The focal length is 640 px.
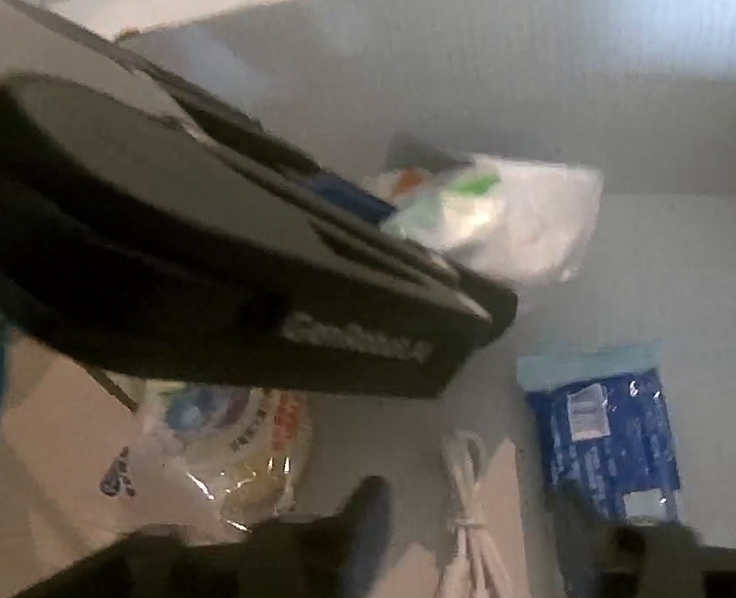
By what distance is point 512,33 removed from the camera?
8.33 inches

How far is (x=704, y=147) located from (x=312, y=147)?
16.3 cm

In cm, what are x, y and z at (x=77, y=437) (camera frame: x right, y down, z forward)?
(-12.9, 5.7, 25.8)

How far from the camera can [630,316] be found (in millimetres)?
230

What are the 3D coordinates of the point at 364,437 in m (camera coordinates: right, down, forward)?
(-0.002, 0.049, 0.226)

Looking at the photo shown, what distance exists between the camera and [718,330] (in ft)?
0.711

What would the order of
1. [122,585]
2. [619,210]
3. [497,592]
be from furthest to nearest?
[619,210] > [497,592] > [122,585]

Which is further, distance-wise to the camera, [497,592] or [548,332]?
[548,332]

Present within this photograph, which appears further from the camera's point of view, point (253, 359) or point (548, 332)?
point (548, 332)

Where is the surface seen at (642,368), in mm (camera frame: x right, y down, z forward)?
(95, 24, 210)

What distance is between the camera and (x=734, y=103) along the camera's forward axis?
0.212m

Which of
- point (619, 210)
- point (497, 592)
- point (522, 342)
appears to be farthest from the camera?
point (619, 210)

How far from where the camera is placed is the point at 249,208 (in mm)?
84

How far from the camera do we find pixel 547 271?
0.182m

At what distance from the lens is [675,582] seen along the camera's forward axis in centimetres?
6.9

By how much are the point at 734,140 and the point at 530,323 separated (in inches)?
4.50

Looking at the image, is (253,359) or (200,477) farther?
(200,477)

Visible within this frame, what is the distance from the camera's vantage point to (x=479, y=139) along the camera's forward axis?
253 mm

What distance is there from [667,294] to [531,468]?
0.292 ft

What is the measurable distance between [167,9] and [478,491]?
1.587 feet

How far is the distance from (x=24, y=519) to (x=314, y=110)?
0.700ft

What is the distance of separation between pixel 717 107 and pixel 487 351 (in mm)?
132

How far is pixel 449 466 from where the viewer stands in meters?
0.211
